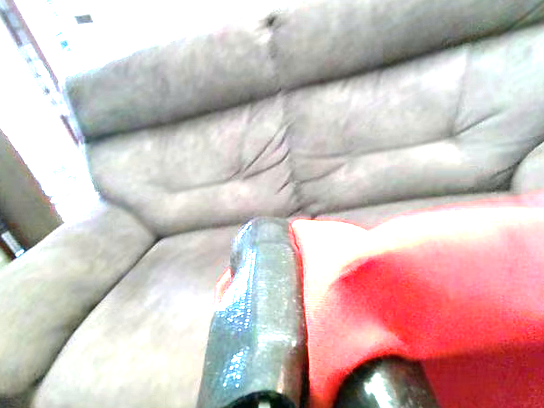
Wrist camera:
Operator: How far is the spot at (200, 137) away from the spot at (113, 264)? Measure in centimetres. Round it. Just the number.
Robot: 40
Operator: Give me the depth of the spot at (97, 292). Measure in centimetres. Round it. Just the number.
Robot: 86
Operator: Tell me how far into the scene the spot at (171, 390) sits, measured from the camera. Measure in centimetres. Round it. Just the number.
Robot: 60
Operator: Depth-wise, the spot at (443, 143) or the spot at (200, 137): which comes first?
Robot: spot at (443, 143)
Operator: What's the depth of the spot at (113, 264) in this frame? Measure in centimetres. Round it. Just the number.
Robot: 92
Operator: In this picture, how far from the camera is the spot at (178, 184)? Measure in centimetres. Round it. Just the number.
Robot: 100
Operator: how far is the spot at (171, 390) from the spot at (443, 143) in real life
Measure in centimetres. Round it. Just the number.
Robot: 74
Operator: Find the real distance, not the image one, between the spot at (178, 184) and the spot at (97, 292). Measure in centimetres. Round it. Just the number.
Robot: 34
